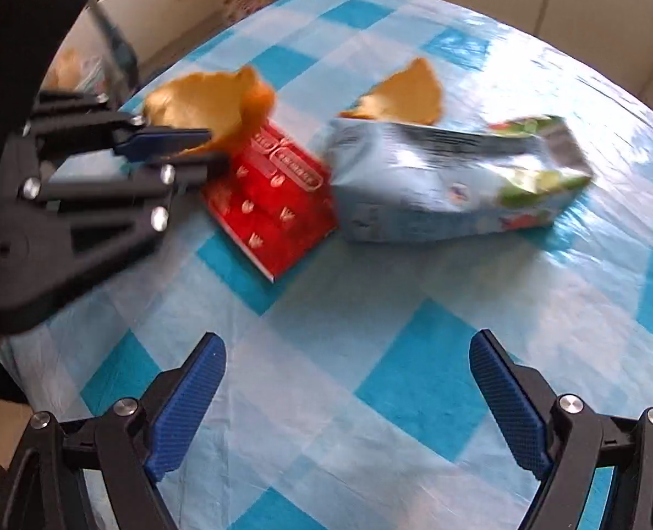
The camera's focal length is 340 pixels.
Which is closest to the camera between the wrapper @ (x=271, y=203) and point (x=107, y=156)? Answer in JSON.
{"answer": "wrapper @ (x=271, y=203)"}
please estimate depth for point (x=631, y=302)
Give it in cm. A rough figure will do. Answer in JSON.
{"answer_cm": 12}
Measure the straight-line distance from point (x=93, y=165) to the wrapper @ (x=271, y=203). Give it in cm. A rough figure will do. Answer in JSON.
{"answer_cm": 17}
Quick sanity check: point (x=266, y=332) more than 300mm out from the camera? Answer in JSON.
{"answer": false}
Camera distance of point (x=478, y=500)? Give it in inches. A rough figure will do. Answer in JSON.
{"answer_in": 4}
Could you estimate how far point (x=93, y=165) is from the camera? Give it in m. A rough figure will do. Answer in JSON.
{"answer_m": 0.21}
